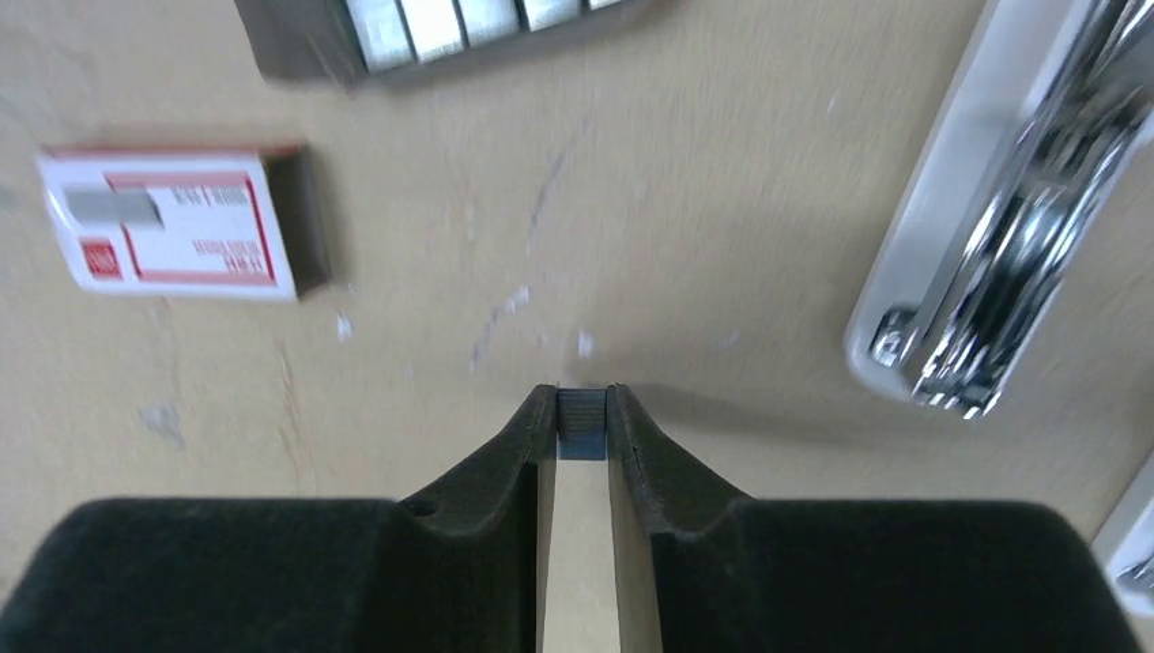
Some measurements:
The true width of the red-and-white box is four centimetres.
Tip to tip, the red-and-white box measures about seven centimetres.
The red-and-white box appears at a camera distance of fifteen centimetres.
